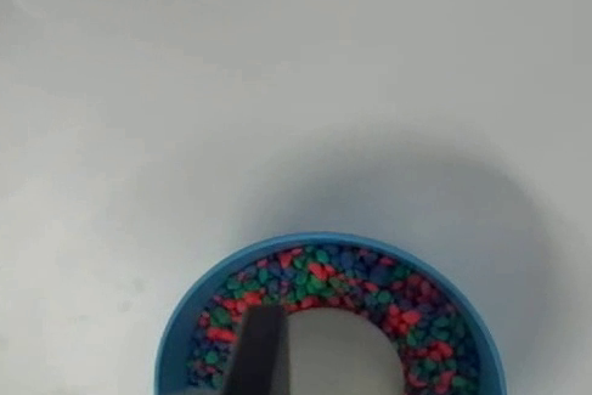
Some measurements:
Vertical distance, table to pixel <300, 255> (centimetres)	4.7
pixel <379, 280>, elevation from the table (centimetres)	4.6
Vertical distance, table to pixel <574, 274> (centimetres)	0.0
